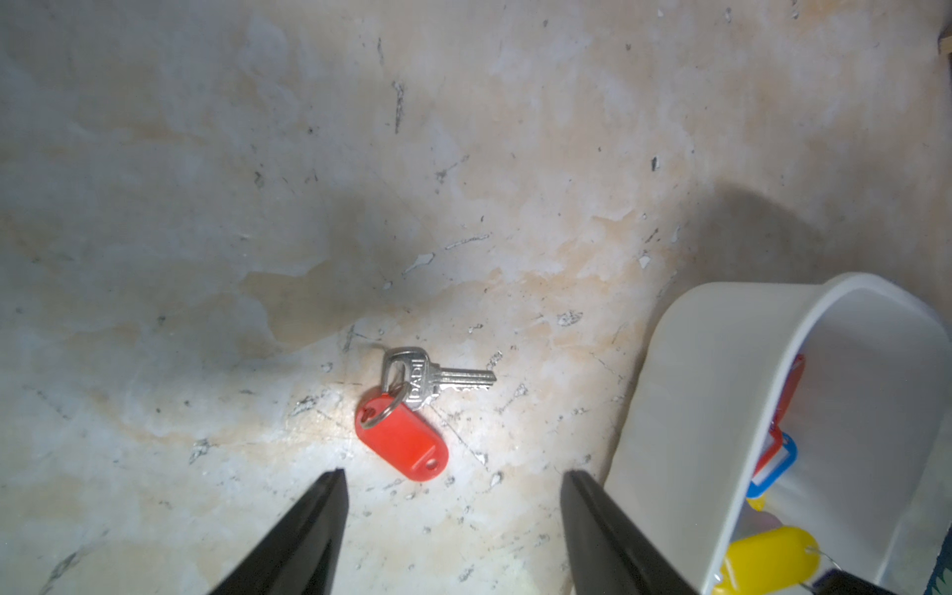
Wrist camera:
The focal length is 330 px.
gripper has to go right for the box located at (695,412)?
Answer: Yes.
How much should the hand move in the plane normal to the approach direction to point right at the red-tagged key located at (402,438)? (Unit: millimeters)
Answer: Left: 27 mm, down: 25 mm.
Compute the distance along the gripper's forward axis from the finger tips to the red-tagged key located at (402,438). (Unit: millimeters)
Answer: 39 mm.
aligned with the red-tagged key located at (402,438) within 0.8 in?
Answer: No.
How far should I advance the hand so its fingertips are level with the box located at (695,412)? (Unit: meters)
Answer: 0.047 m.
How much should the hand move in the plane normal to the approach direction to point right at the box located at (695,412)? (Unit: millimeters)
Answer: Right: 101 mm, down: 20 mm.
